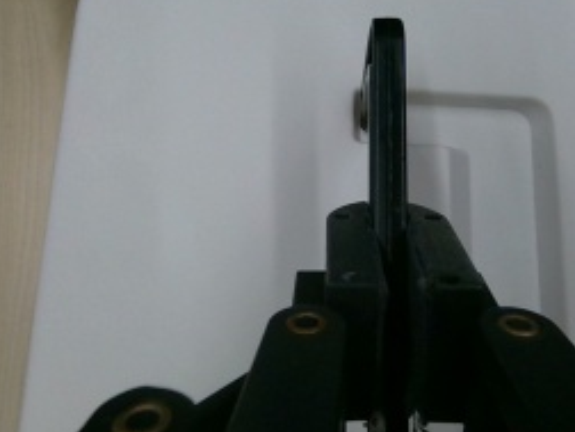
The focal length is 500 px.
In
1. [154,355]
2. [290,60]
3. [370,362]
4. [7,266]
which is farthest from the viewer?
[7,266]

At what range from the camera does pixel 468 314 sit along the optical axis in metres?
0.073

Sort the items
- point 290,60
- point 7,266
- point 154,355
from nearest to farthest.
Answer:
point 154,355 < point 290,60 < point 7,266

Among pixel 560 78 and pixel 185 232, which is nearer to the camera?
pixel 185 232

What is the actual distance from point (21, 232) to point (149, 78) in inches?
8.60

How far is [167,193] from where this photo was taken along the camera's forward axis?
13.1cm

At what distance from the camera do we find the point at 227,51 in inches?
5.81

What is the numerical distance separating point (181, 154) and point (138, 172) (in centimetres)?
1.2

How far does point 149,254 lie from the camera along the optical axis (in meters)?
0.126

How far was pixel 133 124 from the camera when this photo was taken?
140 mm

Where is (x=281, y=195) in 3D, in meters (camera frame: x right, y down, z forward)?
(-0.001, -0.005, 0.131)

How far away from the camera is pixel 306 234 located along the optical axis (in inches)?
5.07

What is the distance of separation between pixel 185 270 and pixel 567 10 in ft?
0.483

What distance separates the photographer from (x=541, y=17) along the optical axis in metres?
0.156

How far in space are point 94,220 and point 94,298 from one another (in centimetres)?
2.0

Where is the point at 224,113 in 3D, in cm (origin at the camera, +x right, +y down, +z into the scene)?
(-1.7, -2.9, 14.0)

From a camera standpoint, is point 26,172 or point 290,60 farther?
point 26,172

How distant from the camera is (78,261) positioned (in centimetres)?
12.9

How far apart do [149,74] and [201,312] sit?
0.230ft

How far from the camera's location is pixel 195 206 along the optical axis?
0.130m

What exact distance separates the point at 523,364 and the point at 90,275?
4.06 inches

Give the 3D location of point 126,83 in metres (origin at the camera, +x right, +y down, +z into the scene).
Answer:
(-0.045, -0.038, 0.145)

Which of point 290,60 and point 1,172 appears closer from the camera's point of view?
point 290,60
